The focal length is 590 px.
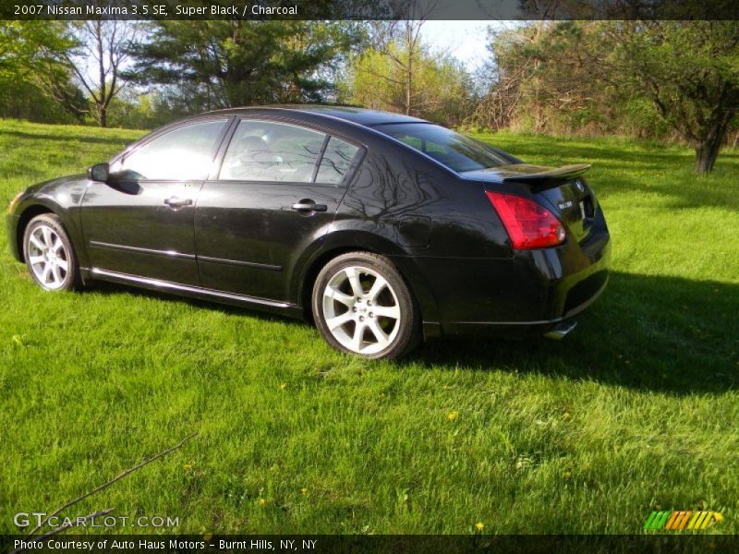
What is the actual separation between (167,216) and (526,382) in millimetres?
2659

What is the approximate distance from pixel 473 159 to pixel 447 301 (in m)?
1.10

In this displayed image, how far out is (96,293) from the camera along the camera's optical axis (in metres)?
4.82

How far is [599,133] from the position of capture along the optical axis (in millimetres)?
26594

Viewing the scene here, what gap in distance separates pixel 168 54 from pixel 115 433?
24.8 meters

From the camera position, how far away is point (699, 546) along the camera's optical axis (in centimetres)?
216

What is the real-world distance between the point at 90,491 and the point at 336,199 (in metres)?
2.02

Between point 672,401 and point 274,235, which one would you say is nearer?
point 672,401

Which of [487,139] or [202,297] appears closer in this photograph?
[202,297]

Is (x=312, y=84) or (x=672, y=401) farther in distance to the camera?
(x=312, y=84)

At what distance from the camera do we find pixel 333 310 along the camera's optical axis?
3721 millimetres

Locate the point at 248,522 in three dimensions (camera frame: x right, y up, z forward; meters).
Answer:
(-0.46, -0.93, 2.25)

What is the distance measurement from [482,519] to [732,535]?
92 cm

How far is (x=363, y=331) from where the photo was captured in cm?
367

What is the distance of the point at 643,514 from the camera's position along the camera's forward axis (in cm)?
232

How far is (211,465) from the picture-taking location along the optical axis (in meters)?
2.56

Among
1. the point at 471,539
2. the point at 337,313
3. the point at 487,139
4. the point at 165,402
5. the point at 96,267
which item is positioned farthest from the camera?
the point at 487,139

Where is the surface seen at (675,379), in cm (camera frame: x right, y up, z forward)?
(178, -60, 346)

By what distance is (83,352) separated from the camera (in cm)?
366

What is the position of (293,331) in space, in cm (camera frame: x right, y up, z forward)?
(-52, -38, 409)

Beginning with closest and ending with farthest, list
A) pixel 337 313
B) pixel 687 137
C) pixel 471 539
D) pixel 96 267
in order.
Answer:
pixel 471 539
pixel 337 313
pixel 96 267
pixel 687 137

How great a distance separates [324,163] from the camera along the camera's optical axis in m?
3.76

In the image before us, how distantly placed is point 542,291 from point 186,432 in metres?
1.95
